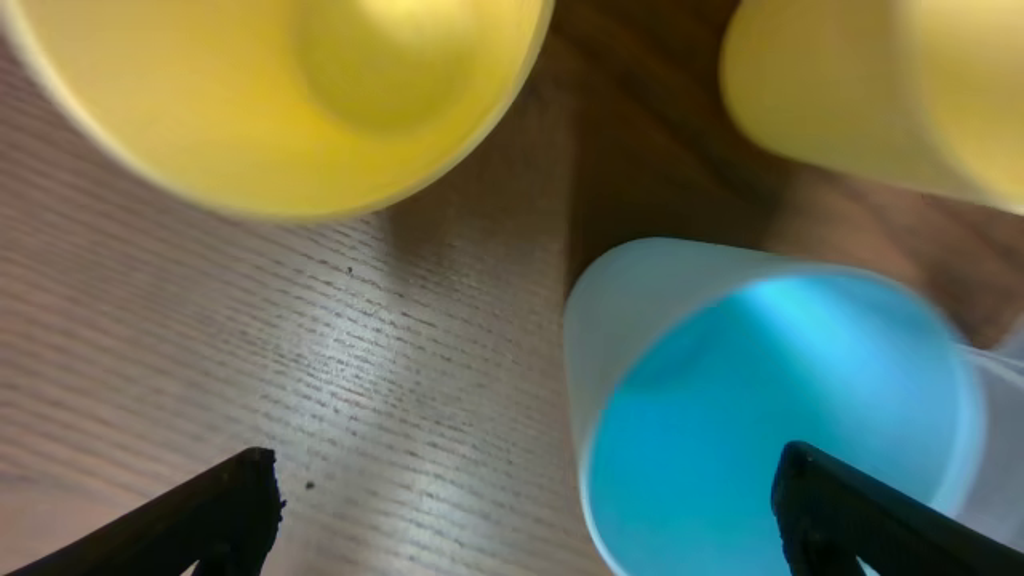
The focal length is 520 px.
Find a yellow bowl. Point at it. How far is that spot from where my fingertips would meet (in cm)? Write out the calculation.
Where the fingertips would meet: pixel (510, 472), depth ≈ 9.5 cm
Yellow bowl: pixel (293, 109), depth ≈ 13.2 cm
Forward = object depth − fingertip depth = 13.2 − 9.5 = 3.7 cm
Right of the fingertips ≈ -5.6 cm
Down from the fingertips ≈ -7.9 cm
Distance = √(forward² + right² + down²) = √(3.7² + (-5.6)² + (-7.9)²) = 10.4 cm
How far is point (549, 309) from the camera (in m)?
0.174
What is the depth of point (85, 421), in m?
0.171
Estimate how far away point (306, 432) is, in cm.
17.9
